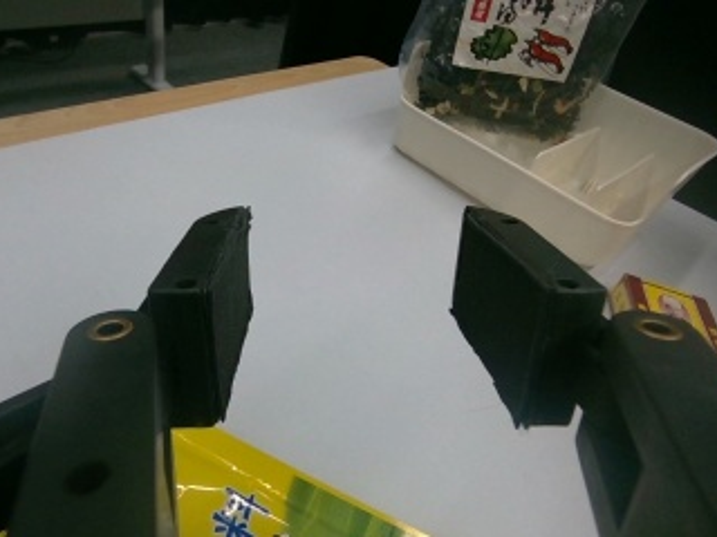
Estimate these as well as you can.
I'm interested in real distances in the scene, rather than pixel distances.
distance between the spot at pixel x=343, y=222 and the spot at pixel x=507, y=359 ... 280 millimetres
distance between the spot at pixel x=332, y=142 and the spot at pixel x=66, y=307 ... 278 millimetres
distance between the spot at pixel x=131, y=392 and the spot at pixel x=263, y=218 ... 291 millimetres
